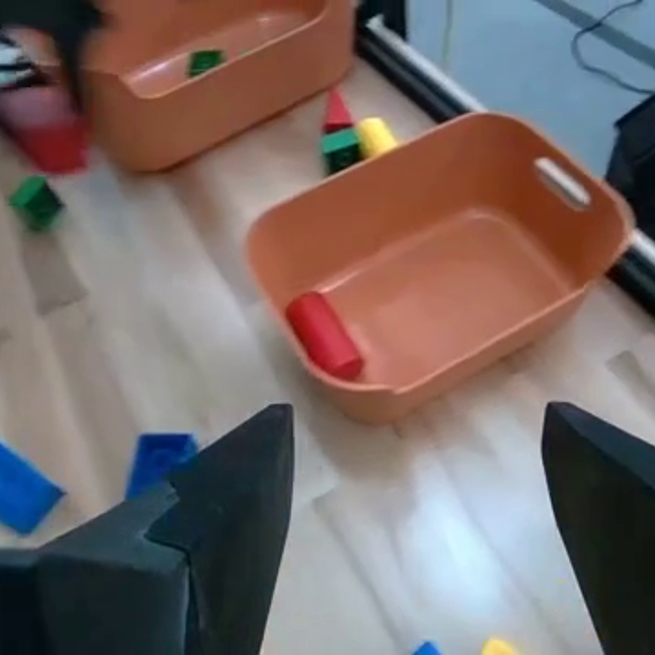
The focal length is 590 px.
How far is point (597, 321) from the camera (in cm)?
38.8
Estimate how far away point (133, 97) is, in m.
0.435
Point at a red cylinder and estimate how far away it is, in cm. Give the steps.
Pixel: (324, 337)
Endpoints: (306, 351), (344, 326)
Apparent size = √((344 - 306)² + (351 - 326)²) = 45 px
Real size ≈ 2.9 cm
Distance from the camera = focal length · real size / apparent size = 590 · 2.9 / 45 = 38.0 cm
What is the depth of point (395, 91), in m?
0.539
